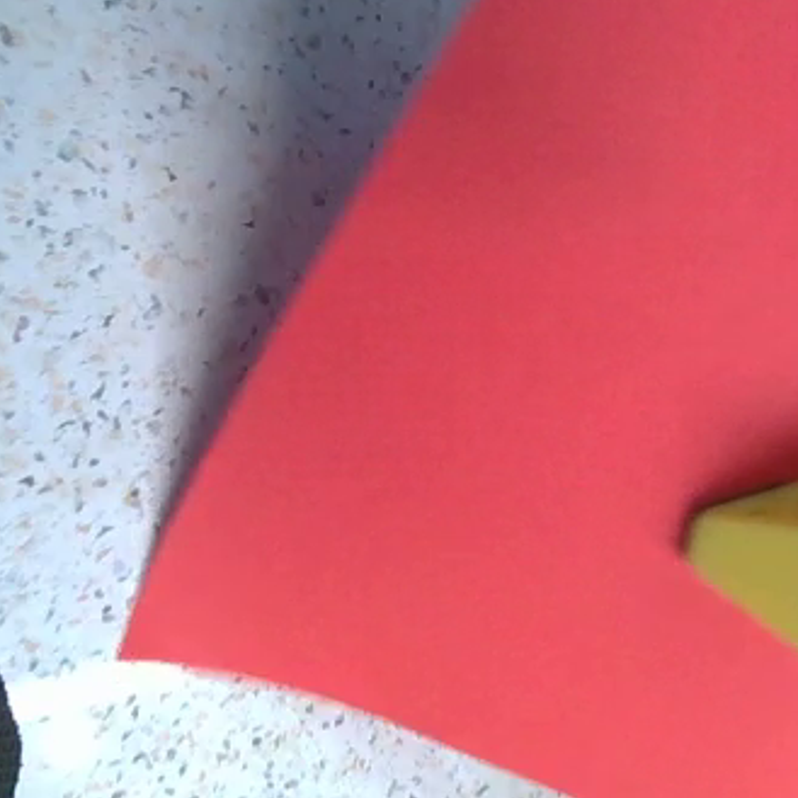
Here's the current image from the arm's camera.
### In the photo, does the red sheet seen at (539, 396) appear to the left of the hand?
no

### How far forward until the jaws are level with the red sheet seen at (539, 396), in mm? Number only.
105

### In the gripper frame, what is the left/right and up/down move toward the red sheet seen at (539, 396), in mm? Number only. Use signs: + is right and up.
[17, -21]

